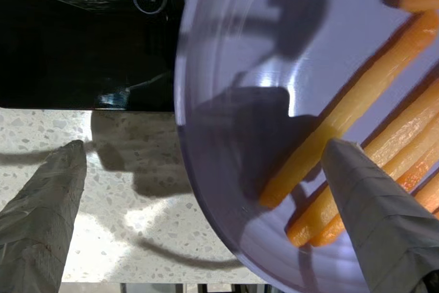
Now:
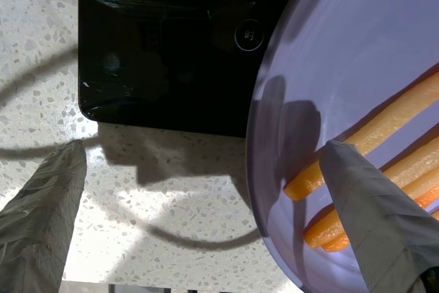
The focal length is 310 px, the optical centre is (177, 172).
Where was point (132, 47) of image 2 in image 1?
[31, 23]
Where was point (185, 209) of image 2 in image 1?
[122, 193]
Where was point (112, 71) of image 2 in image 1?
[15, 52]
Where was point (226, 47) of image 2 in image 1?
[128, 11]
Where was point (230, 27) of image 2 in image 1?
out of view
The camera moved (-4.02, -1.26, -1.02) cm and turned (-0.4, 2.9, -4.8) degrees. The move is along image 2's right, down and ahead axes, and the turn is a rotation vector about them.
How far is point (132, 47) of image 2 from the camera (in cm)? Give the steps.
Match in image 1: (31, 23)
Lens distortion: small
Corrected for the turn = (31, 23) rotated by (0.4, -2.9, 4.8) degrees = (24, 4)
Disparity in x = 24 - 132 = -108 px
Pixels from centre = 24 - 177 = -153 px
Depth = (focal length * move right - pixels from centre * move ahead) / disparity = (310 * (-4.02) - (-153) * (-1.02)) / (-108) = (-1246.2 - 156.06) / (-108) = -1402.26 / (-108) = 13.0 cm
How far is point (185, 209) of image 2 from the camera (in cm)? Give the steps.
Match in image 1: (122, 193)
Lens distortion: small
Corrected for the turn = (122, 193) rotated by (0.4, -2.9, 4.8) degrees = (104, 186)
Disparity in x = 104 - 185 = -81 px
Pixels from centre = 104 - 177 = -73 px
Depth = (focal length * move right - pixels from centre * move ahead) / disparity = (310 * (-4.02) - (-73) * (-1.02)) / (-81) = (-1246.2 - 74.46) / (-81) = -1320.66 / (-81) = 16.3 cm
